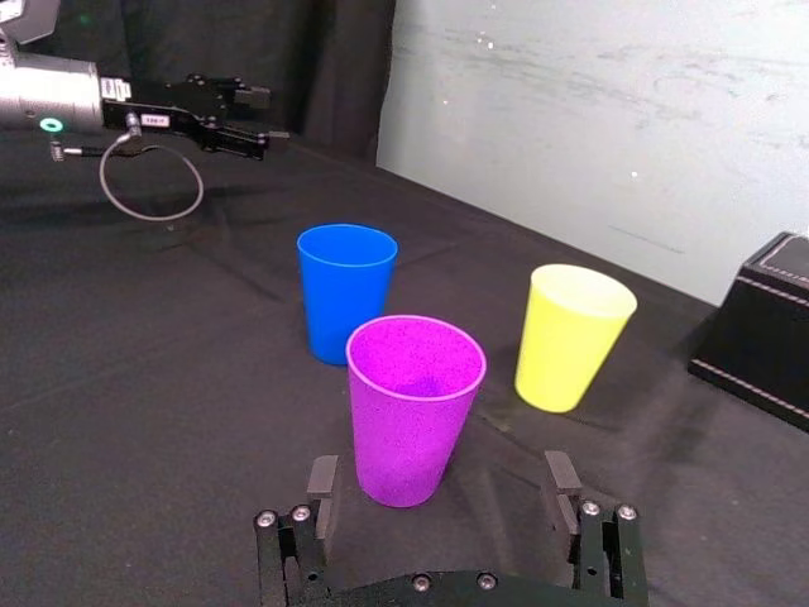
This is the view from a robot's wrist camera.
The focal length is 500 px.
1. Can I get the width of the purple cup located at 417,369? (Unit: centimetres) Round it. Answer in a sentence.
A grasp on the purple cup located at 417,369 requires a jaw opening of about 5 cm.
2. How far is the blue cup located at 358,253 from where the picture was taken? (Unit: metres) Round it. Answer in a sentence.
The blue cup located at 358,253 lies at roughly 0.35 m from the camera.
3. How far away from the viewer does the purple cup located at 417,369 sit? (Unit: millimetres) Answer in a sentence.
Along the camera's viewing axis, the purple cup located at 417,369 is 266 mm out.
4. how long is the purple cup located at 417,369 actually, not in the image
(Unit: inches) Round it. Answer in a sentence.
At full length, the purple cup located at 417,369 measures close to 4 in.
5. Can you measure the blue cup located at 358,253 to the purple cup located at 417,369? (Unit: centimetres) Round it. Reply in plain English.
Straight-line distance, the blue cup located at 358,253 to the purple cup located at 417,369: 12 cm.
